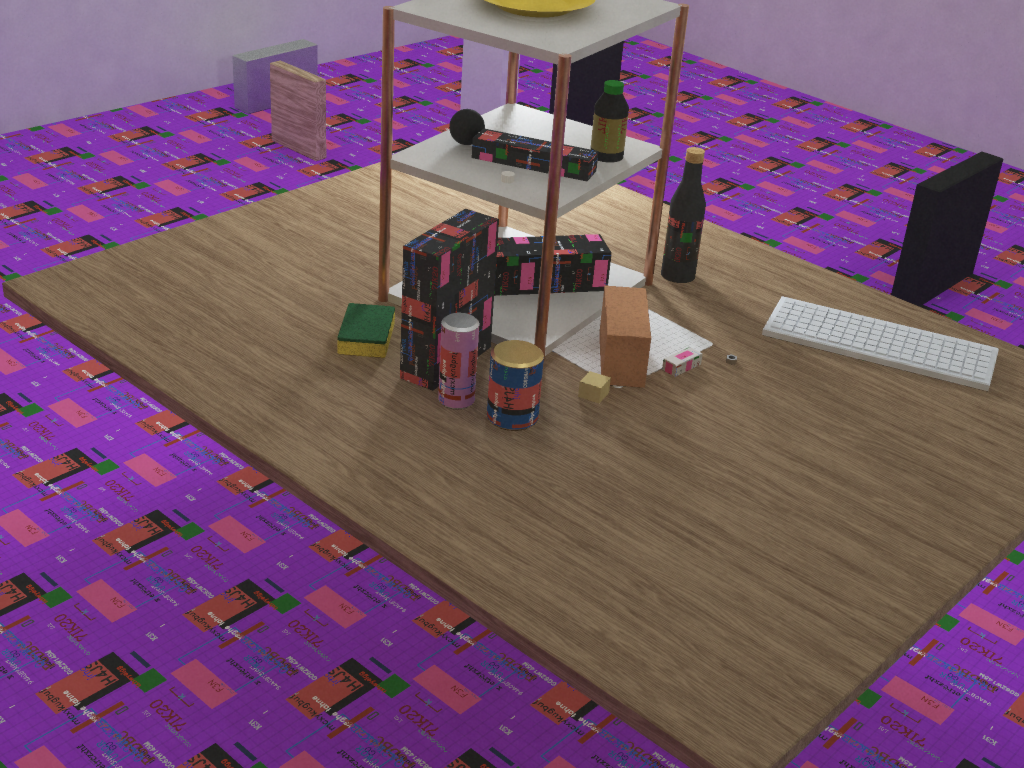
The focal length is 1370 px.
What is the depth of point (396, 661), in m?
2.659
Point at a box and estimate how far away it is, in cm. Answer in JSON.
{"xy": [682, 361], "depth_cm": 208.7}
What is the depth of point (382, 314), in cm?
213.4
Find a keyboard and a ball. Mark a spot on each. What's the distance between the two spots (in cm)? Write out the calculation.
Keyboard: at (883, 343), depth ≈ 218.7 cm
Ball: at (465, 126), depth ≈ 213.8 cm
Gap in the image plane ≈ 74.7 cm
Depth gap = 218.7 - 213.8 = 4.9 cm
Total distance = √(gap in the image plane² + depth gap²) = √(74.7² + 4.9²) = 74.9 cm
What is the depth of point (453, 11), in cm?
199.6
